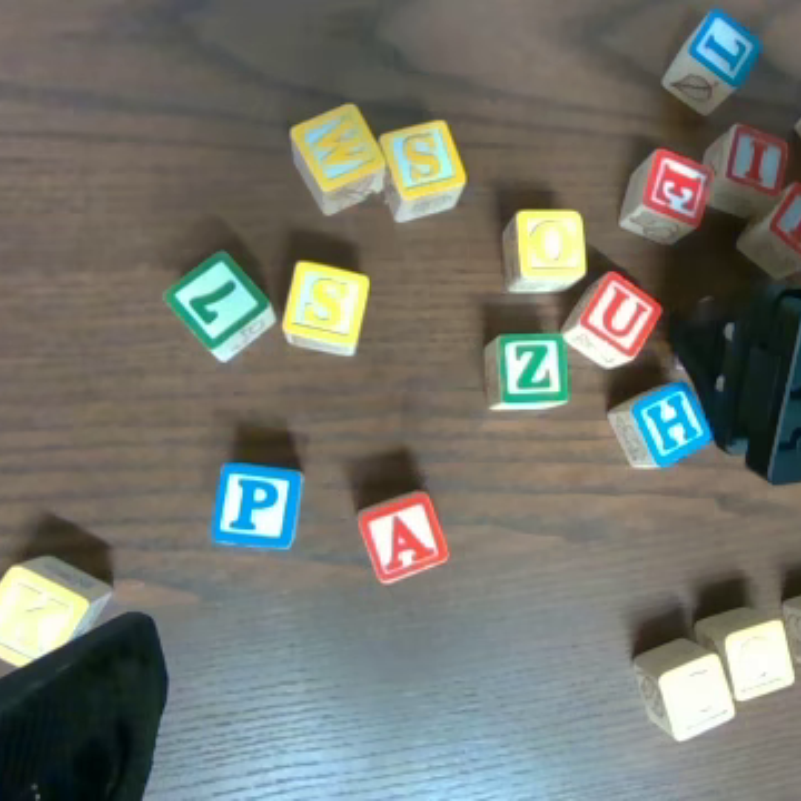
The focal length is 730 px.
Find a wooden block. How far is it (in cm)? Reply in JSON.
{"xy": [681, 679], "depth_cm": 31.1}
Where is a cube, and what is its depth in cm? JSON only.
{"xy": [325, 310], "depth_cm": 29.2}
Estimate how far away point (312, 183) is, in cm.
30.9
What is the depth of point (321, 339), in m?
0.293
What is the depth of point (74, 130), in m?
0.306
